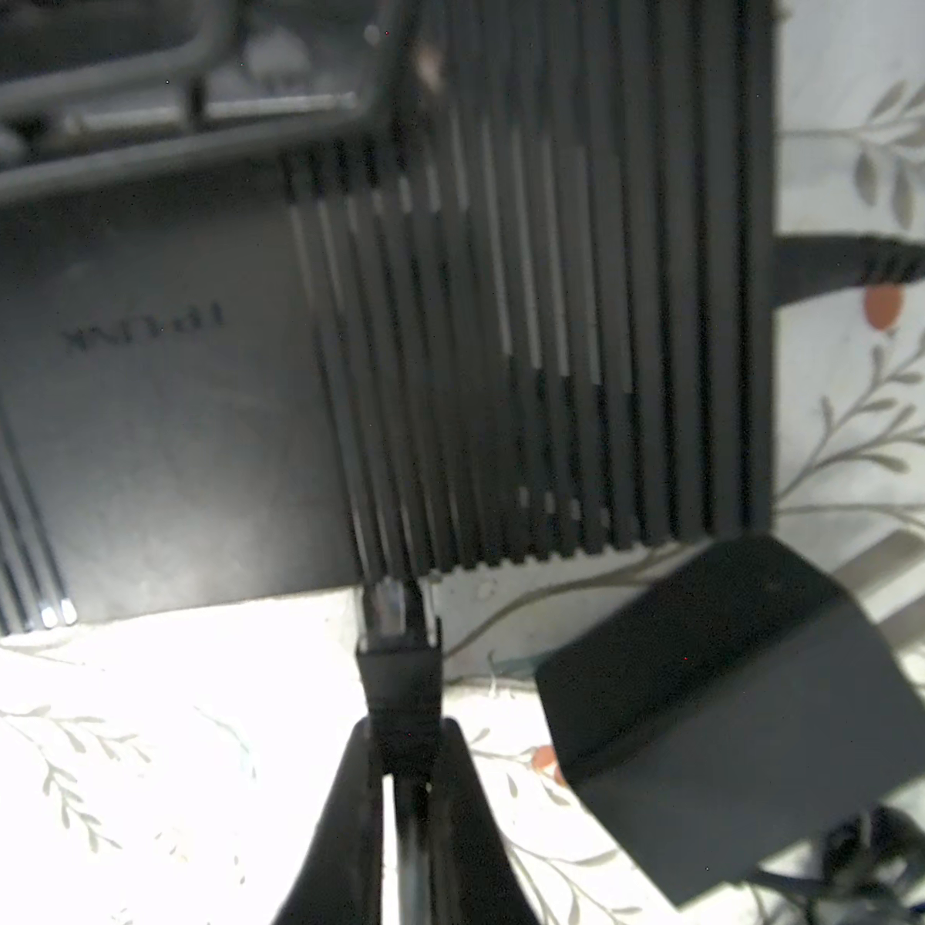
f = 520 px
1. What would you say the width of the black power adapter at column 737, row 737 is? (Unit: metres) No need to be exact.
Around 0.05 meters, I'd say.
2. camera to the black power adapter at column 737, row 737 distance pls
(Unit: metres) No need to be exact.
It's about 0.08 meters away.
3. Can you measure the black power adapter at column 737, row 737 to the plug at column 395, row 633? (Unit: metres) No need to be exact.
Roughly 0.05 meters in a straight line.
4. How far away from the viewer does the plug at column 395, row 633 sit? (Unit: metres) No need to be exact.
Maybe 0.08 meters.
